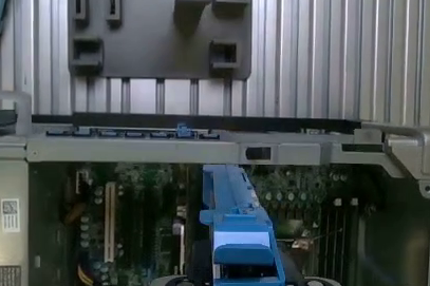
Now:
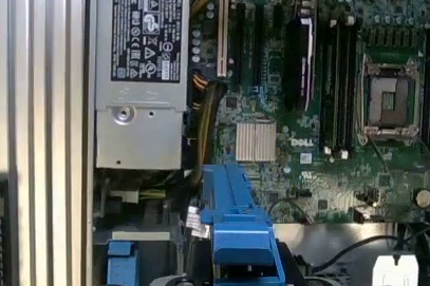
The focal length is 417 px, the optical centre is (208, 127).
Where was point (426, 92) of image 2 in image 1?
[320, 262]
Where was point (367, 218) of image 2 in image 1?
out of view
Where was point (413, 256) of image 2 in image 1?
out of view
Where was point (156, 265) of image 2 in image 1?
out of view
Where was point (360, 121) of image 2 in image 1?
out of view
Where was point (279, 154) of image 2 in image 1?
out of view
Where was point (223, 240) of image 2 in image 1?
moved
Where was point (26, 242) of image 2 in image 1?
out of view
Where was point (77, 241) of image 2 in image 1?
out of view
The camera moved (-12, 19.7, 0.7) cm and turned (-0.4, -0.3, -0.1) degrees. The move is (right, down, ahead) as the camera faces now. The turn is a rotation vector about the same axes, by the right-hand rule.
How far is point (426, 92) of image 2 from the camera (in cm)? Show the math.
In image 1: (320, 262)
Lens distortion: small
Without the rotation = (320, 262) rotated by (0.4, 0.3, 0.1) degrees = (322, 259)
Shift in y = 259 - 92 = 167 px
Pixels from centre = 259 - 127 = 132 px
Depth = (focal length · move down - pixels from centre · move ahead) / shift = (417 · 19.7 - 132 · 0.7) / 167 = (8214.9 - 92.4) / 167 = 8122.5 / 167 = 48.6 cm
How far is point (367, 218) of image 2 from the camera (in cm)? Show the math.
In image 1: out of view, so can't triangulate
Estimated depth ≈ 47.8 cm
